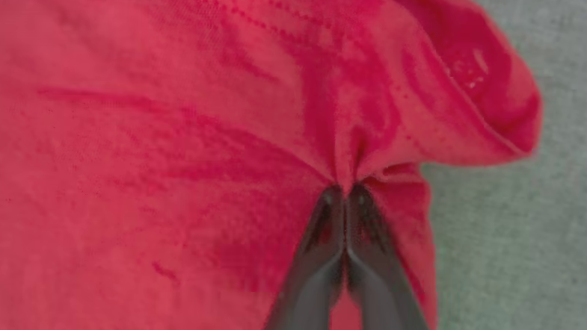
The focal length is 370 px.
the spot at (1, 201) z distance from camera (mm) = 102
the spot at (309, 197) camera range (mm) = 94
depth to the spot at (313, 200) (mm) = 94
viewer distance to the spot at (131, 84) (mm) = 93
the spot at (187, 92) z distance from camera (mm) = 92
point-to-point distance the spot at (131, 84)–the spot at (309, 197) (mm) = 51
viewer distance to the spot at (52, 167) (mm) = 99
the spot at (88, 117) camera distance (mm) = 96
